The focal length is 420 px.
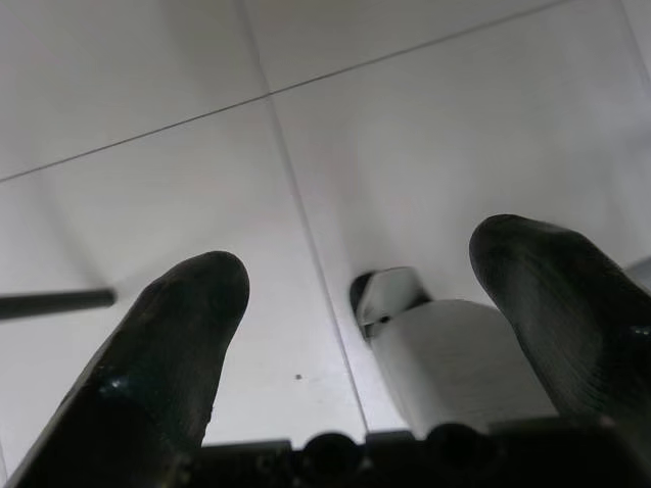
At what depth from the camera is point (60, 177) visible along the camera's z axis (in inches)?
23.62

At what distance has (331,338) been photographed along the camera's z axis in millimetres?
604

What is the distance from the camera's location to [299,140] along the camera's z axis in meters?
0.622

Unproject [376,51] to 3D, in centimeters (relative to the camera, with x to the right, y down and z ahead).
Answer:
(8.0, -29.9, 64.2)

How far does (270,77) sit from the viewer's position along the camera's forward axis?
624 mm

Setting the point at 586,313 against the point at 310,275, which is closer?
the point at 586,313

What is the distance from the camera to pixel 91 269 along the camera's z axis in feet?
1.943

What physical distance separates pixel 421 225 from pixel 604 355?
0.583 meters

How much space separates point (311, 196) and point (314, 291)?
14.1 cm

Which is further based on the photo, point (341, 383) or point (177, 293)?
point (341, 383)

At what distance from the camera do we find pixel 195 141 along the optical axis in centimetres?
60.9

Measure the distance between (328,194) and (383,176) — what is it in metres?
0.089

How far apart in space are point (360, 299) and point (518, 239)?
533 mm

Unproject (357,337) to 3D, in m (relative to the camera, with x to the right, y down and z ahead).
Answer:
(0.047, 0.138, 0.609)

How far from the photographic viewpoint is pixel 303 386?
0.597 meters

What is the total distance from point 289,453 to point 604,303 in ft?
0.167

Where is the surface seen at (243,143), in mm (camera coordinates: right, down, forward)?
(-121, -148, 613)

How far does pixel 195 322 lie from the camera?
0.074 metres

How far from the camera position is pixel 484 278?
0.322ft

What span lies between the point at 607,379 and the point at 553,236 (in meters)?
0.027

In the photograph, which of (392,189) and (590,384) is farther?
(392,189)
